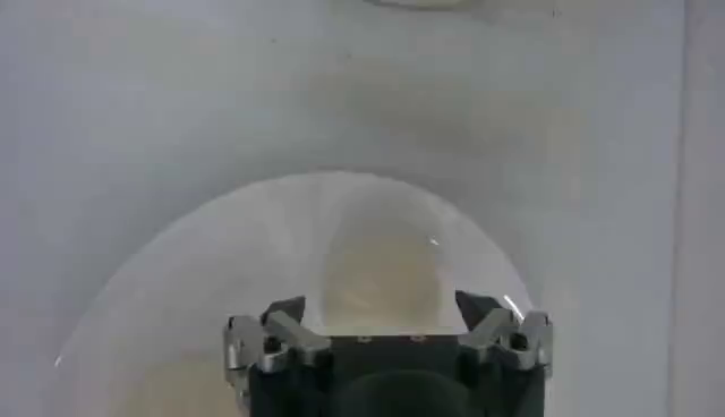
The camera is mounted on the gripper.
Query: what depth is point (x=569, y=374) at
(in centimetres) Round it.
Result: 30
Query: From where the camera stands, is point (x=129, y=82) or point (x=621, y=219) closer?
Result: point (x=129, y=82)
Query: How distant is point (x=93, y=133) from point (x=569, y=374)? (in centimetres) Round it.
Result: 37
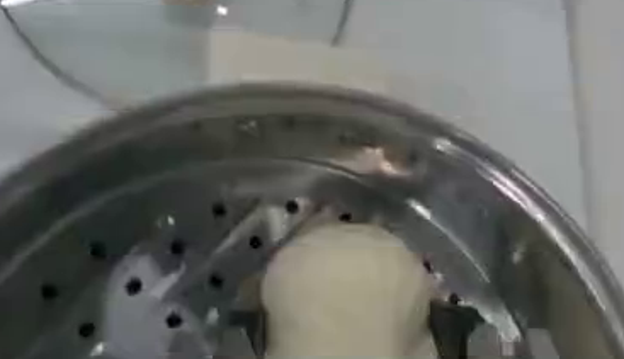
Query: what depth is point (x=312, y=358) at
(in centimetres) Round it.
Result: 18
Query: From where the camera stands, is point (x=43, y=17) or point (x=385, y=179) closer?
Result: point (x=385, y=179)
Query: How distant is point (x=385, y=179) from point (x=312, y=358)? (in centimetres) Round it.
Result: 11
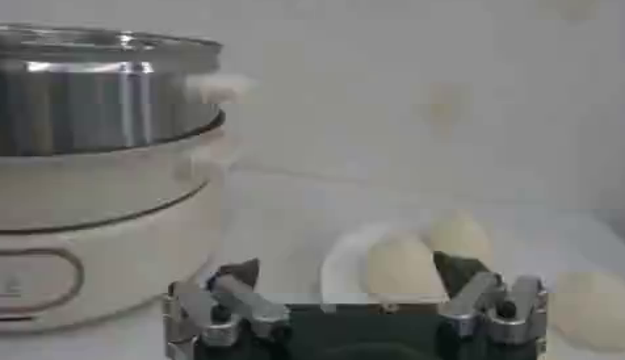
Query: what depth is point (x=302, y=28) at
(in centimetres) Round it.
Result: 66
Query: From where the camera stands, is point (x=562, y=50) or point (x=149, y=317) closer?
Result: point (x=149, y=317)
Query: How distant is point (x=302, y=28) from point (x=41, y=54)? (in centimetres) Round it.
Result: 44
